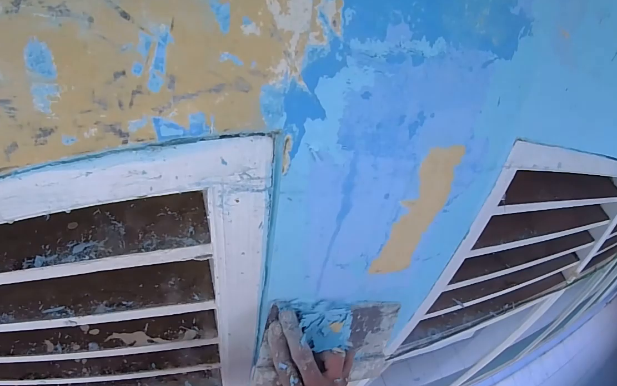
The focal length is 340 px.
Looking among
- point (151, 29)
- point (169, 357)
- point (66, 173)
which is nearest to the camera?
point (151, 29)

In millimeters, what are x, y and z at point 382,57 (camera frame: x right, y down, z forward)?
(48, -84, 198)

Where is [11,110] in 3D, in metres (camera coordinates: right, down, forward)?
(-0.152, -0.054, 0.128)

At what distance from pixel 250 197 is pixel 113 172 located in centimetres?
9.5

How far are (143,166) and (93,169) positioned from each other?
3.2 cm

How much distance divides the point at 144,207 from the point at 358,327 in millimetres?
281

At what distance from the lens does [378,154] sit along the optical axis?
250mm

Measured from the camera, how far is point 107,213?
28.9 centimetres

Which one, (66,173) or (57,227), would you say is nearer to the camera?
(66,173)

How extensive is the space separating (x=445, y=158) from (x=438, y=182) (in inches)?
1.07

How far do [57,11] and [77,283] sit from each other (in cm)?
31.1

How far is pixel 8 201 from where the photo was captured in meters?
0.161

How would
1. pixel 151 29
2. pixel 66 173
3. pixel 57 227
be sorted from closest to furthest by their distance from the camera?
pixel 151 29 < pixel 66 173 < pixel 57 227

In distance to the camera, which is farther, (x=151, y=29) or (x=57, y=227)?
(x=57, y=227)

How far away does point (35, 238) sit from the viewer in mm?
247

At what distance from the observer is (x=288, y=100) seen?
0.197m

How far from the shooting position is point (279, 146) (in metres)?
0.218

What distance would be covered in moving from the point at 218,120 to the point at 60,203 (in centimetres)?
11.8

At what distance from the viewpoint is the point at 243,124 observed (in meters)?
0.198

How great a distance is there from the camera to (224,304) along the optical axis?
316mm

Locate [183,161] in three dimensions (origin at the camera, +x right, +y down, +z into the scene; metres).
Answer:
(-0.076, -0.021, 0.200)

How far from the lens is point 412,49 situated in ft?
0.656
